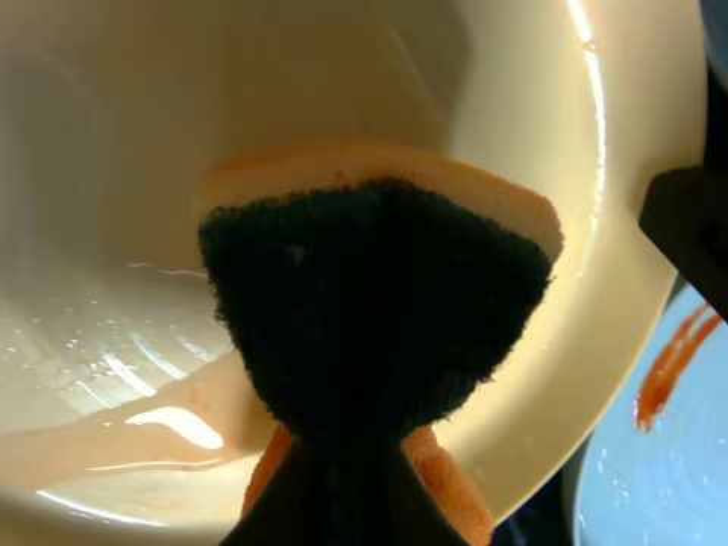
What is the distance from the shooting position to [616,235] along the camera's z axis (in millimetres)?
132

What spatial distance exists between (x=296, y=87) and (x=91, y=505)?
10.3 cm

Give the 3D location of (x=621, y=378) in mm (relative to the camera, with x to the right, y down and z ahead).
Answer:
(70, 29, 137)

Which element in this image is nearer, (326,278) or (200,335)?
(326,278)

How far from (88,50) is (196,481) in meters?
0.097

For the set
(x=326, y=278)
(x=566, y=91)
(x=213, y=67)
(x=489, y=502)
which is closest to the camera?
(x=326, y=278)

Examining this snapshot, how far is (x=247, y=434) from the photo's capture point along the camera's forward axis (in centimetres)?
11.9

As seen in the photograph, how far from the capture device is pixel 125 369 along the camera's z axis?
0.337 ft

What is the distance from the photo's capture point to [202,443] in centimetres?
11.6

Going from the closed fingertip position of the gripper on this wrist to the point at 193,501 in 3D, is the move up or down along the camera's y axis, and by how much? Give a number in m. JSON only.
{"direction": "down", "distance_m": 0.023}

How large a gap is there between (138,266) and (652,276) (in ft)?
0.411

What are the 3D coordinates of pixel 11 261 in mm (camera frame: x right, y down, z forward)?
(-65, -2, 88)

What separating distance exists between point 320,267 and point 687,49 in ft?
0.319

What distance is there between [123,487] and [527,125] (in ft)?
0.414

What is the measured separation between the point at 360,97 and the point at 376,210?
44 millimetres

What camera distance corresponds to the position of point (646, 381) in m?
0.163

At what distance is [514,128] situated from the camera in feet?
0.377

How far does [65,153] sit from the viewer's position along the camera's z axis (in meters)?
0.085

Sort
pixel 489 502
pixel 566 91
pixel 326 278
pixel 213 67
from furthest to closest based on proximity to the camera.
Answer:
pixel 489 502
pixel 566 91
pixel 213 67
pixel 326 278

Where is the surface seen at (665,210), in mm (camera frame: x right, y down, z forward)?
(71, -15, 119)

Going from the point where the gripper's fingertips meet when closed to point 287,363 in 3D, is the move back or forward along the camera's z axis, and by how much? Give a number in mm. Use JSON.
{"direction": "back", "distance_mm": 25}

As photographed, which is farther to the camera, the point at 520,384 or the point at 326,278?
the point at 520,384

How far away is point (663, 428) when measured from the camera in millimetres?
176

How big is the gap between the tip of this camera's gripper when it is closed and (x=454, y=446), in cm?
6.3

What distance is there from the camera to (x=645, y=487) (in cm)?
18.6

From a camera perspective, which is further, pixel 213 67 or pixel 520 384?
pixel 520 384

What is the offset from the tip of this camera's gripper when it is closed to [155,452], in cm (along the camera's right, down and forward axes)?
(-4.4, 0.8, 1.7)
